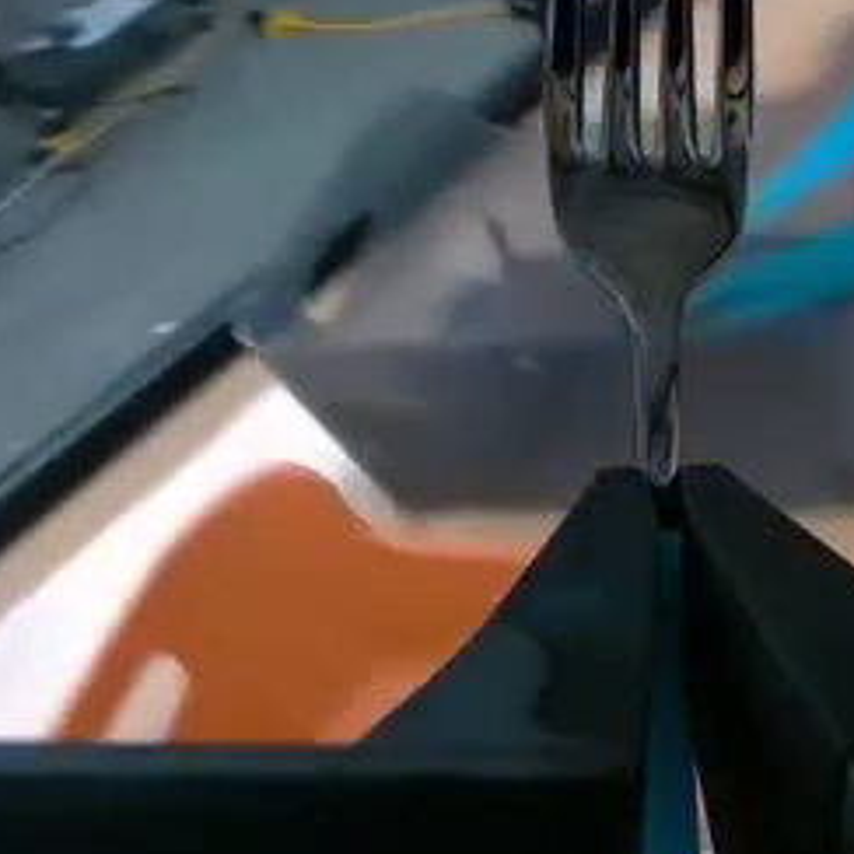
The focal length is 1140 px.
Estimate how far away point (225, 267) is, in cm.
221.5
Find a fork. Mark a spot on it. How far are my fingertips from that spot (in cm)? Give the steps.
Where the fingertips would meet: at (654, 513), depth ≈ 11.0 cm
Fork: at (645, 197), depth ≈ 11.7 cm
Forward = object depth - fingertip depth = 11.7 - 11.0 = 0.7 cm
Right of the fingertips ≈ 0.0 cm
Down from the fingertips ≈ -3.1 cm
Total distance = √(forward² + right² + down²) = √(0.7² + 0.0² + (-3.1)²) = 3.2 cm
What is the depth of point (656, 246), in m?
0.12
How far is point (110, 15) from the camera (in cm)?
308.9
